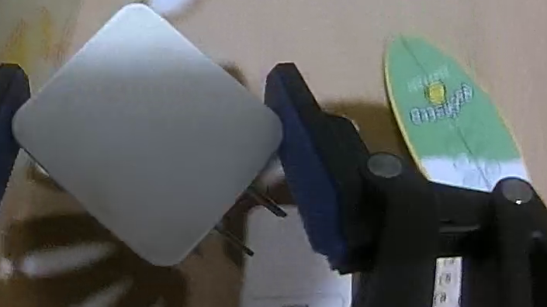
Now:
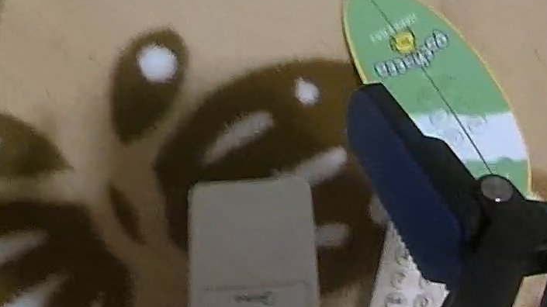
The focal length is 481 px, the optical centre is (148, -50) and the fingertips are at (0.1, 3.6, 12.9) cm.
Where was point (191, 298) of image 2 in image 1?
[242, 306]
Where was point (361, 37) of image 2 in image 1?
[399, 85]
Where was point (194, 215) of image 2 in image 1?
[250, 233]
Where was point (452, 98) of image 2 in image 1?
[474, 146]
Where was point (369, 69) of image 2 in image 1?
[405, 114]
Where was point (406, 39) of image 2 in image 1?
[437, 90]
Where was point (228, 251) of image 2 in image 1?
[277, 265]
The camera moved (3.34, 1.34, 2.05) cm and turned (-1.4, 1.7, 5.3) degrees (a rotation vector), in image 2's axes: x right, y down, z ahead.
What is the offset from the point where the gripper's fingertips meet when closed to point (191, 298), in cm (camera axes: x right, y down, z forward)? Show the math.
Same point in image 1: (242, 306)
Lens distortion: too large to triangulate
Depth by eye ≈ 14.2 cm
Right of the camera ≈ 1.6 cm
Down from the camera ≈ 12.8 cm
Offset = (right, down, depth) - fingertips = (1.6, 12.8, 14.2) - (0.1, 3.6, 12.9) = (1.5, 9.2, 1.3) cm
Would the fingertips close on that exact spot? no
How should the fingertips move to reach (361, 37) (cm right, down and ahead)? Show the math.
Same point in image 1: (399, 85)
Lens distortion: too large to triangulate
Depth by eye ≈ 21.5 cm
Right of the camera ≈ 10.4 cm
Down from the camera ≈ 4.3 cm
Offset = (right, down, depth) - fingertips = (10.4, 4.3, 21.5) - (0.1, 3.6, 12.9) = (10.3, 0.7, 8.6) cm
Would the fingertips close on that exact spot? no
